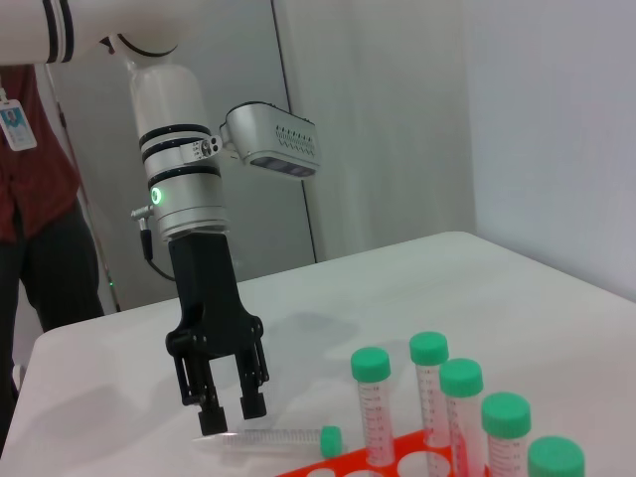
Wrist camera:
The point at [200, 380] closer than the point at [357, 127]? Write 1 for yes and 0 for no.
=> 1
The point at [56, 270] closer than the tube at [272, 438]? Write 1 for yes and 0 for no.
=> 0
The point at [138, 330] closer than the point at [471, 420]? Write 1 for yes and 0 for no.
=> 0
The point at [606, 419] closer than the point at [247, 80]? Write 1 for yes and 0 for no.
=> 1
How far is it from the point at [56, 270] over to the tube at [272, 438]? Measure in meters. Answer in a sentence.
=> It comes to 0.98 metres.
